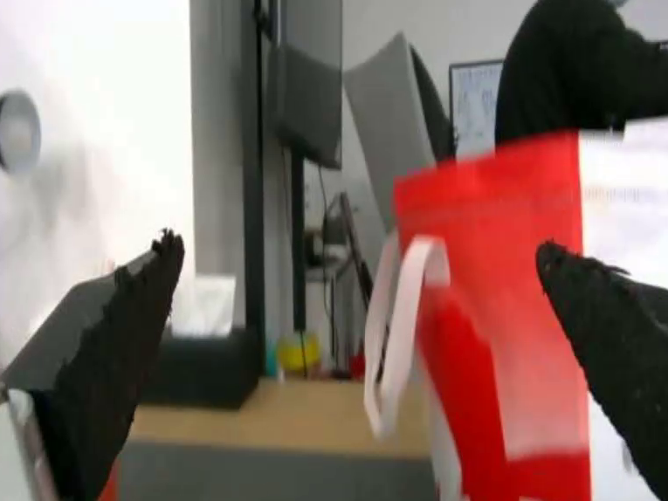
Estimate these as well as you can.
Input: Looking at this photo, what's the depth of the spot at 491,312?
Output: 266 mm.
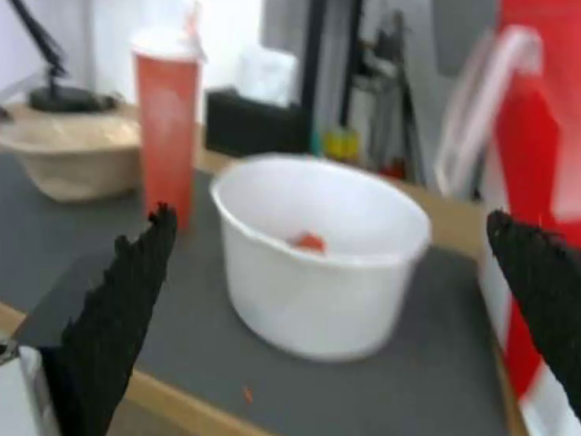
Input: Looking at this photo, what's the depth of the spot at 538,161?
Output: 296 mm.
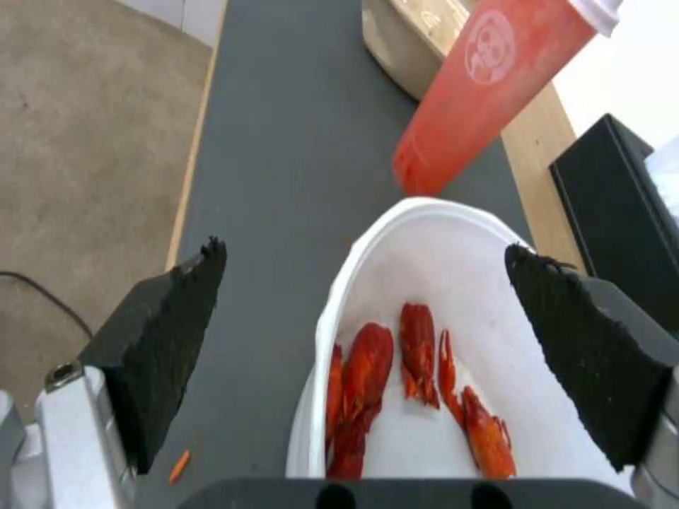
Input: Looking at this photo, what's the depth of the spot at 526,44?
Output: 231 mm.
